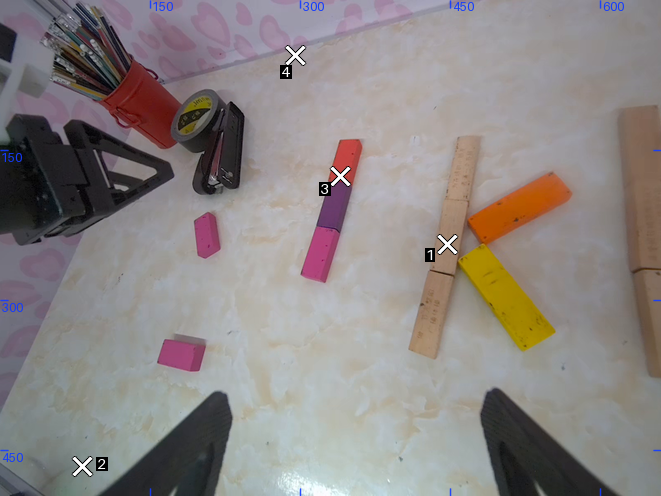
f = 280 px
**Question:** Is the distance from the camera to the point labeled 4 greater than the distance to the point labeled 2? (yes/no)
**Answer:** Yes.

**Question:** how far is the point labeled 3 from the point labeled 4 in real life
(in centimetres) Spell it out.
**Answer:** Twenty-nine centimetres.

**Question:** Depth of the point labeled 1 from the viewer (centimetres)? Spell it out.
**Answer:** Twenty-eight centimetres.

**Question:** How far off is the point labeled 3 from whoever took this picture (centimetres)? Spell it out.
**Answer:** Thirty-six centimetres.

